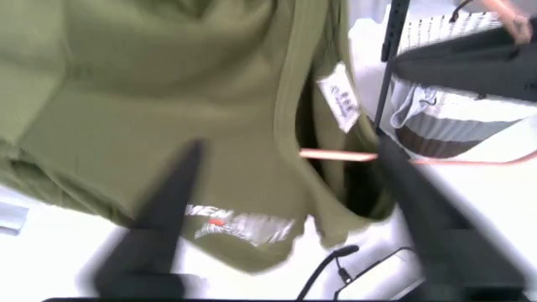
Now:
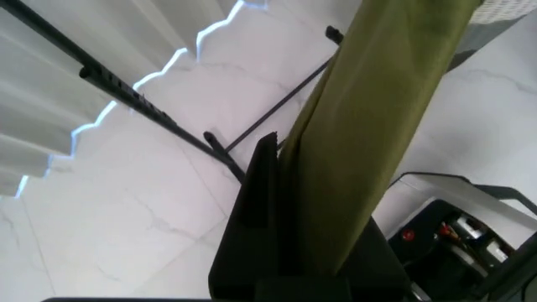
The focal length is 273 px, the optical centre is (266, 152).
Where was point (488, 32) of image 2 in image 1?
[490, 128]
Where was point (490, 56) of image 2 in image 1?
[499, 146]
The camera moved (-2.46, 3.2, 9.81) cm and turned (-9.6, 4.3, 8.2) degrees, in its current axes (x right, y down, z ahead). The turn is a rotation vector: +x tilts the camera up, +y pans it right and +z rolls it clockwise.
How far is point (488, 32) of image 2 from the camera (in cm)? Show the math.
In image 1: (490, 128)
Lens distortion: small
Corrected for the turn = (490, 128) rotated by (9.6, -4.3, -8.2) degrees = (457, 53)
Parallax in x = 457 - 488 = -31 px
Pixels from centre = 457 - 266 = 191 px
Depth = (focal length * move right - pixels from centre * move ahead) / parallax = (273 * (-2.46) - 191 * 9.81) / (-31) = (-671.58 - 1873.71) / (-31) = -2545.29 / (-31) = 82.1 cm
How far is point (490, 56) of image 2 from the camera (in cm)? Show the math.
In image 1: (499, 146)
Lens distortion: small
Corrected for the turn = (499, 146) rotated by (9.6, -4.3, -8.2) degrees = (465, 70)
Parallax in x = 465 - 490 = -25 px
Pixels from centre = 465 - 266 = 199 px
Depth = (focal length * move right - pixels from centre * move ahead) / parallax = (273 * (-2.46) - 199 * 9.81) / (-25) = (-671.58 - 1952.19) / (-25) = -2623.77 / (-25) = 105.0 cm
